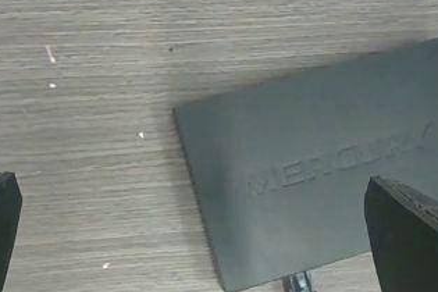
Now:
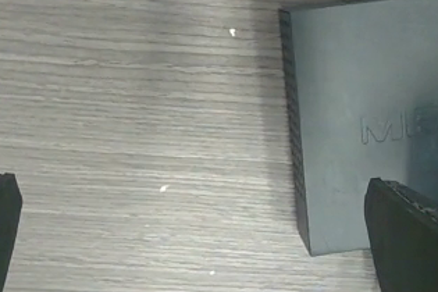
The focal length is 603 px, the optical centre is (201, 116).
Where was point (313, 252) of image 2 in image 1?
[229, 291]
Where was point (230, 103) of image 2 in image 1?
[148, 189]
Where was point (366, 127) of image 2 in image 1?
[247, 183]
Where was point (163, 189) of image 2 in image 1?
[105, 267]
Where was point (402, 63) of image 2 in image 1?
[263, 132]
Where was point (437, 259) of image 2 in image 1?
on the gripper
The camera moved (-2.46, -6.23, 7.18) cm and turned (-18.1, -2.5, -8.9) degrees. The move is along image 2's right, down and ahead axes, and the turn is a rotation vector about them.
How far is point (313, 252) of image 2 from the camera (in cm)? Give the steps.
In image 1: (229, 291)
Lens distortion: small
With the camera's turn undone = (229, 291) rotated by (18.1, 2.5, 8.9) degrees = (242, 101)
Shift in y = 101 - 252 = -151 px
Pixels from centre = 101 - 116 = -15 px
Depth = (focal length * move down - pixels from centre * move ahead) / shift = (603 * (-6.23) - (-15) * 7.18) / (-151) = (-3756.69 - (-107.7)) / (-151) = -3648.99 / (-151) = 24.2 cm
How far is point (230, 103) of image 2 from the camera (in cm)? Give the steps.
In image 1: (148, 189)
Lens distortion: small
With the camera's turn undone = (148, 189) rotated by (18.1, 2.5, 8.9) degrees = (178, -10)
Shift in y = -10 - 103 = -113 px
Pixels from centre = -10 - 116 = -126 px
Depth = (focal length * move down - pixels from centre * move ahead) / shift = (603 * (-6.23) - (-126) * 7.18) / (-113) = (-3756.69 - (-904.68)) / (-113) = -2852.01 / (-113) = 25.2 cm
